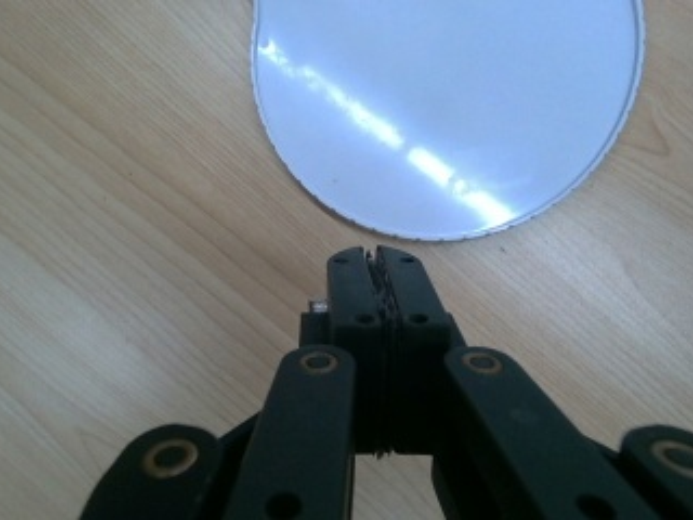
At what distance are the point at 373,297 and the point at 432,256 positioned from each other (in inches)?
5.26

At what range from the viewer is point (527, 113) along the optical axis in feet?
0.683

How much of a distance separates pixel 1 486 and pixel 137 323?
119mm

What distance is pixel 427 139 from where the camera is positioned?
0.211 meters

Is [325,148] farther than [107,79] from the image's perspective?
No

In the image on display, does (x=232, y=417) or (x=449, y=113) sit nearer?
(x=449, y=113)

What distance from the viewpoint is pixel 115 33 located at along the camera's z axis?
0.233m

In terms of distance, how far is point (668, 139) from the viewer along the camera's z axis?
0.700 feet

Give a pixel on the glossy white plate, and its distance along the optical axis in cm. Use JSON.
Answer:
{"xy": [447, 107], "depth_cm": 21.1}

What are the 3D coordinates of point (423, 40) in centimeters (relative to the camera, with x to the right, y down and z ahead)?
(3.5, -9.9, 21.3)

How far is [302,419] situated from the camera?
0.060 meters

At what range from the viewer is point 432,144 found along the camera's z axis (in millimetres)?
211

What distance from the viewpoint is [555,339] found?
218 mm

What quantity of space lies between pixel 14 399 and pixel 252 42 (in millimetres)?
221

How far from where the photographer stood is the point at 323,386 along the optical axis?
0.067 metres

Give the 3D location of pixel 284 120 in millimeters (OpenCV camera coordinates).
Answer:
(-28, -64, 214)

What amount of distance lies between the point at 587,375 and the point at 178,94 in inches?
9.31

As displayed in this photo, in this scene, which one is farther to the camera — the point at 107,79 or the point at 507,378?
the point at 107,79
